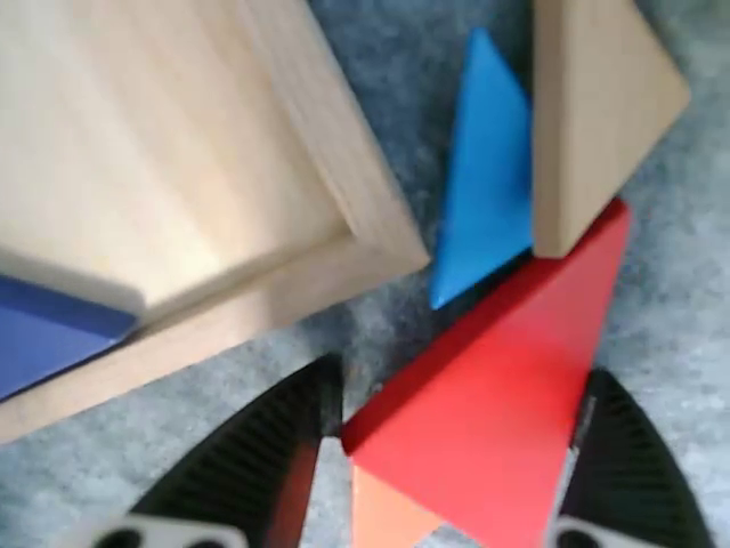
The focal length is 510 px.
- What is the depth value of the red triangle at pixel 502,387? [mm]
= 100
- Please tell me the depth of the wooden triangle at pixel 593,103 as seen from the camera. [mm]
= 76
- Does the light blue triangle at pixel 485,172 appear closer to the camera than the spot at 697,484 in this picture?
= yes
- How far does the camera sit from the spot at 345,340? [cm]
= 11.4
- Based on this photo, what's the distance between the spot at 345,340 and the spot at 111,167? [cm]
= 5.8
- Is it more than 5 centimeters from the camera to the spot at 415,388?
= yes
